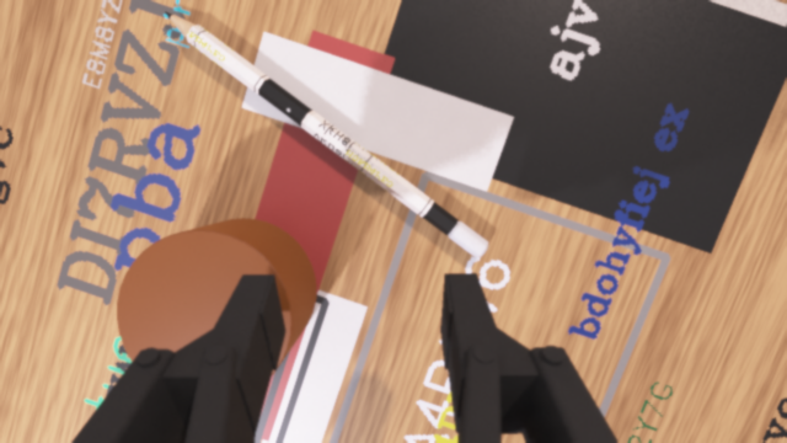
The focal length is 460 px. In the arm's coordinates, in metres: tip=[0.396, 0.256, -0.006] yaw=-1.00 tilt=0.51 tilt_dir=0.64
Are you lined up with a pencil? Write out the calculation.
Pencil: at (331, 137)
Spot straight below the gripper: (374, 269)
Error right in the picture ≈ -0.015 m
Error up in the picture ≈ 0.050 m
Picture right, in the arm's axes = (cos(yaw), sin(yaw)) = (cos(-1.00), sin(-1.00)) = (0.540, -0.841)
Picture up, in the arm's axes = (-sin(yaw), cos(yaw)) = (0.841, 0.540)
Move = error right × picture right + error up × picture up = -0.015 × (0.540, -0.841) + 0.050 × (0.841, 0.540) = (0.034, 0.040) m
Goal = tip + move = (0.396, 0.256) + (0.034, 0.040) = (0.430, 0.296) m
Distance to move = √(0.034² + 0.040²) = 0.052 m
Lined up (within 0.02 m)? 0.052 ≥ 0.02, so no
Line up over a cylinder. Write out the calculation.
Cylinder: at (203, 281)
Spot straight below the gripper: (374, 269)
Error right in the picture ≈ -0.052 m
Error up in the picture ≈ 0.005 m (as if seen from straight overhead; perspective puts the point's pixel below the landing spot)
Picture right, in the arm's axes = (cos(yaw), sin(yaw)) = (cos(-1.00), sin(-1.00)) = (0.540, -0.841)
Picture up, in the arm's axes = (-sin(yaw), cos(yaw)) = (0.841, 0.540)
Move = error right × picture right + error up × picture up = -0.052 × (0.540, -0.841) + 0.005 × (0.841, 0.540) = (-0.024, 0.046) m
Goal = tip + move = (0.396, 0.256) + (-0.024, 0.046) = (0.372, 0.302) m
Distance to move = √((-0.024)² + 0.046²) = 0.052 m
Lined up before the move (within 0.02 m)? 0.052 ≥ 0.02, so no
